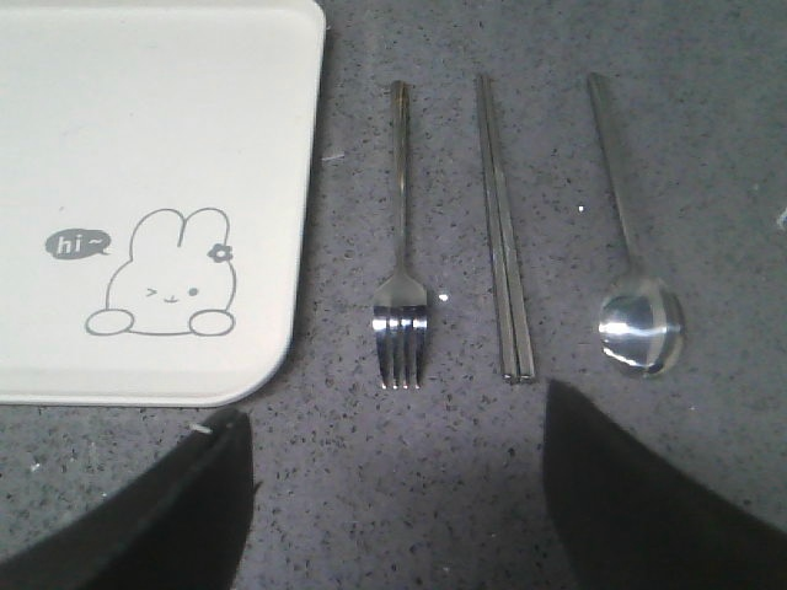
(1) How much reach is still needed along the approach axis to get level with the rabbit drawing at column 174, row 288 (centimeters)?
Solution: About 16.8 centimeters.
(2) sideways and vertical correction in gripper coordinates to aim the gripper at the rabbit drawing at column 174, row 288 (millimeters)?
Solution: It's 106 millimeters to the left and 33 millimeters down.
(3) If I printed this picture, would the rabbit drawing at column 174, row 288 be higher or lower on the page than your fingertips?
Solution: In the picture, the rabbit drawing at column 174, row 288 appears higher than the fingertips.
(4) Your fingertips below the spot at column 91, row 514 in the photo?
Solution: No.
